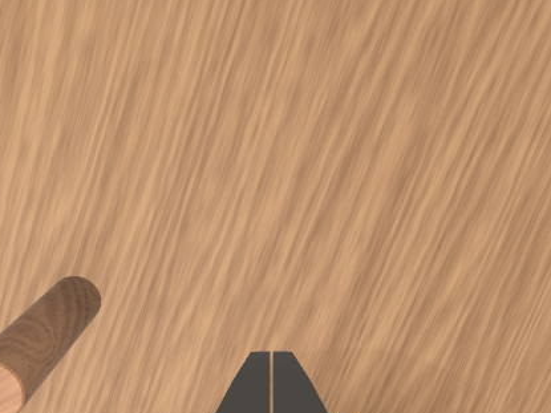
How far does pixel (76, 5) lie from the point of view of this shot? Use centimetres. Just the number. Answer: 23
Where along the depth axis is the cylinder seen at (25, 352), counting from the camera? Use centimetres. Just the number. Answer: 19
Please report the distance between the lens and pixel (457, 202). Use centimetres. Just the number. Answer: 25
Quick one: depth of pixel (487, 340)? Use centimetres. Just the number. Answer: 27
